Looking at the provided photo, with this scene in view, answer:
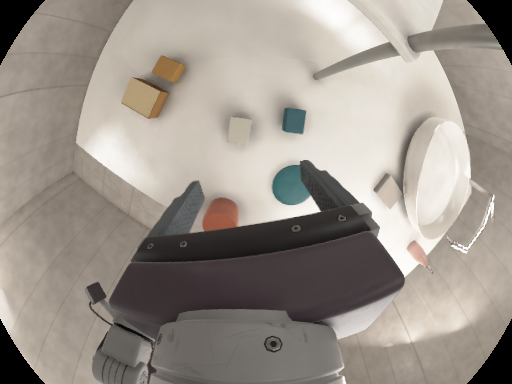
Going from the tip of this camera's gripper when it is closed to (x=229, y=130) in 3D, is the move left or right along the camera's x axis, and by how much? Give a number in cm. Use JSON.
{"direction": "left", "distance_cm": 6.6}

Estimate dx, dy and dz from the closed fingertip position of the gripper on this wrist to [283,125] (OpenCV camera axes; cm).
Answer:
(8.6, -17.9, 28.1)

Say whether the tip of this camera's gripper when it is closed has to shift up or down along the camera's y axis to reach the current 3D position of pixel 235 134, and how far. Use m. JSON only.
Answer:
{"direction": "up", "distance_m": 0.144}

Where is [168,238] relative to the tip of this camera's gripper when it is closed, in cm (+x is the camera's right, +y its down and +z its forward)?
(-3.8, 3.6, -10.8)

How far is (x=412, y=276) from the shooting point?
1182mm

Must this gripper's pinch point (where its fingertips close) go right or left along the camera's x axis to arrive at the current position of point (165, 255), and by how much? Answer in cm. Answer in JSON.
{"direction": "left", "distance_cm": 3.4}

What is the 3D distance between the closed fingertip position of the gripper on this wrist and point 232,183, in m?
0.392

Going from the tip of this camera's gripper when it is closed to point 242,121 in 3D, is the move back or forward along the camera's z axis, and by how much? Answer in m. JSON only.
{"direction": "forward", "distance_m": 0.248}

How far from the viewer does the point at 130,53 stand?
0.335 m

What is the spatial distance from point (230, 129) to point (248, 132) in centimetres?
5.0

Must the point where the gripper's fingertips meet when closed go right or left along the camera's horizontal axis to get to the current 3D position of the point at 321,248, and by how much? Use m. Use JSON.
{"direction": "right", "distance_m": 0.029}

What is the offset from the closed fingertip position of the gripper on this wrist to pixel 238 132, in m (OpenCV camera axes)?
(-0.041, -0.149, 0.262)

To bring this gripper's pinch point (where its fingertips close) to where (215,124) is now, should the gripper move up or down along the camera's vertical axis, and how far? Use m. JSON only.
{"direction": "up", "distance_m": 0.190}

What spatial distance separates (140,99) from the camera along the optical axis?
369 mm

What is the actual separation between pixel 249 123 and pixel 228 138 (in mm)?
71

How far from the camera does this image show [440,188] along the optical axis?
583 mm

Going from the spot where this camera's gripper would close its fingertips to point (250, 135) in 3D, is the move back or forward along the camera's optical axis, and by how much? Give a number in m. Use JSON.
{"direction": "forward", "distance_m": 0.314}

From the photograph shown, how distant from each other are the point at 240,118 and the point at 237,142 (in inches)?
2.66

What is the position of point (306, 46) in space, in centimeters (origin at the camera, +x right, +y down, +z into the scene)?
(15.1, -43.6, 36.9)

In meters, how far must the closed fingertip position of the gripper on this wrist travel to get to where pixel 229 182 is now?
0.392
